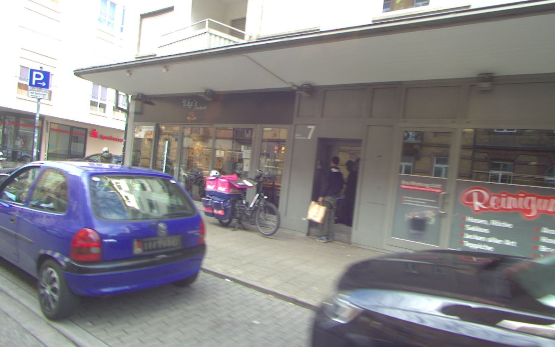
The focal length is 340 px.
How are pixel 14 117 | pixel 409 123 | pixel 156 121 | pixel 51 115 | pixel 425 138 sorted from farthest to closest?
pixel 14 117, pixel 51 115, pixel 156 121, pixel 425 138, pixel 409 123

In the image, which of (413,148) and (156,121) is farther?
(156,121)

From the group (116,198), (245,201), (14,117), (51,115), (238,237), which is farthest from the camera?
(14,117)

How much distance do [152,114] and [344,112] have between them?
22.7ft

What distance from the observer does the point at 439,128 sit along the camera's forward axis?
20.7 feet

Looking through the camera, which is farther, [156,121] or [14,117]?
[14,117]

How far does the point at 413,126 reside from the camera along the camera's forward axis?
658cm

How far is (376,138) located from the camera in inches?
276

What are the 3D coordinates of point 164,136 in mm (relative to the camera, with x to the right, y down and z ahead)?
(-3940, -1234, 12237)

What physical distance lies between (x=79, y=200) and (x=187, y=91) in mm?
7697

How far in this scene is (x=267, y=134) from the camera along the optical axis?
872 centimetres

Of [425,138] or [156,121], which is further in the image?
[156,121]

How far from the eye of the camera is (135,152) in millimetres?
12063

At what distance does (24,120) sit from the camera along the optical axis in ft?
78.7

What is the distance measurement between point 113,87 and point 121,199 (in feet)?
27.0

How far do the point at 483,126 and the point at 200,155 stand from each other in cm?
1086

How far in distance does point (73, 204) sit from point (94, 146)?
26.6 m

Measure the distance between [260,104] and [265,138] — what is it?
838 millimetres

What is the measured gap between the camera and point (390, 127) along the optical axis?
22.5 ft

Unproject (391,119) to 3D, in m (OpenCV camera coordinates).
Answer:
(2.34, -1.05, 6.84)

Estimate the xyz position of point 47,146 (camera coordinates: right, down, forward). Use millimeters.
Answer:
(-15730, -1758, 24355)

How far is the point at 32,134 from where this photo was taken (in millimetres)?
24008

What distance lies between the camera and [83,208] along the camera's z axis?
313cm
